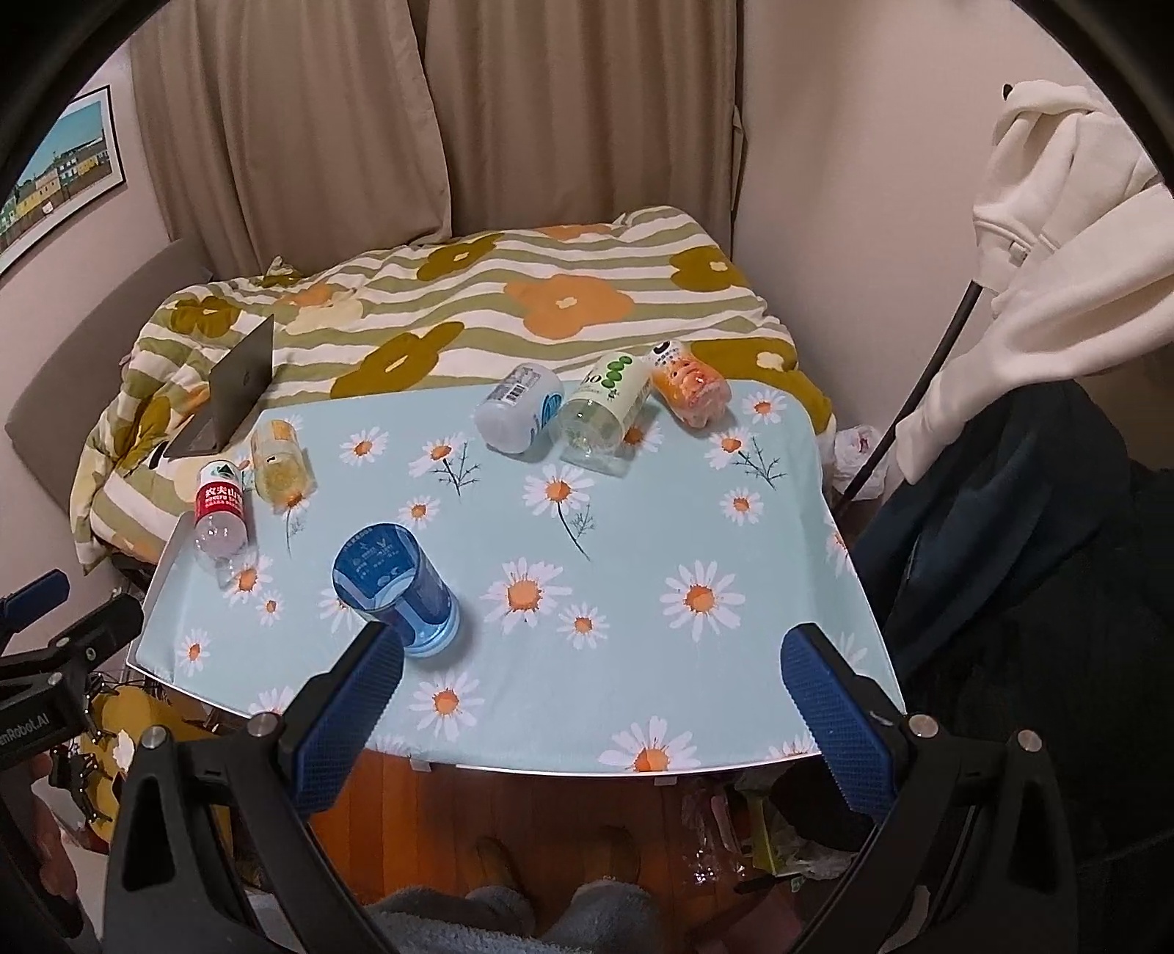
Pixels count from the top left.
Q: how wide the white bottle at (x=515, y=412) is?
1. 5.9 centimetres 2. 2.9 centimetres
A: 1
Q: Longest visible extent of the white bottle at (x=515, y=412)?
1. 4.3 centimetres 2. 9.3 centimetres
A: 2
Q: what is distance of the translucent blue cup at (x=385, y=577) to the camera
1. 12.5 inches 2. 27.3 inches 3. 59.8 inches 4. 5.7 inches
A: 1
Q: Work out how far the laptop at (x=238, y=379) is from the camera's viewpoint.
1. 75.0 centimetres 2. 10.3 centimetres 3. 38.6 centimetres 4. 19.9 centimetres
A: 1
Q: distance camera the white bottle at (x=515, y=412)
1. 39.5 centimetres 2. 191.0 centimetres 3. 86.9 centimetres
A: 1
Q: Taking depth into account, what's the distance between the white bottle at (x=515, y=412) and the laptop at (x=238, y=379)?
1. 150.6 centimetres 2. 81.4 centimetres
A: 2
